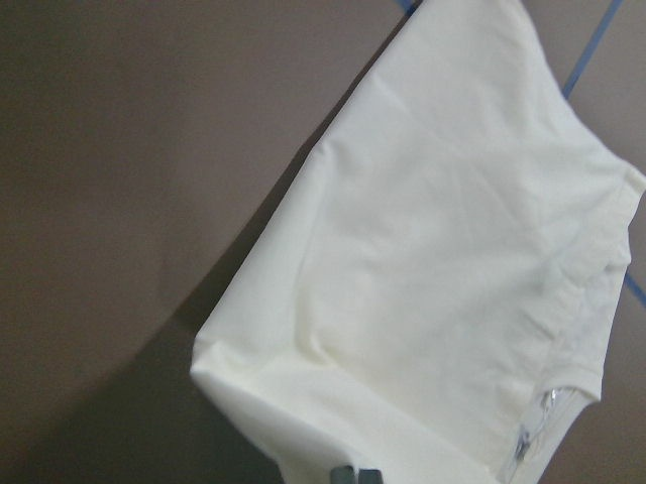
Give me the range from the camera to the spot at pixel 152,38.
10.3 in

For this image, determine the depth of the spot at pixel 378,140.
12.7 in

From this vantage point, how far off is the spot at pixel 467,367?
14.6 in

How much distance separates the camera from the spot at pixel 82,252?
10.0 in

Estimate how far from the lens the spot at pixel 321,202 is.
12.1 in

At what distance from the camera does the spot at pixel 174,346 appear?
10.9 in

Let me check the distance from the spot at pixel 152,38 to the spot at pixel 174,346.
6.9 in

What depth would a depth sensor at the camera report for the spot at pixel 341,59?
12.3 in

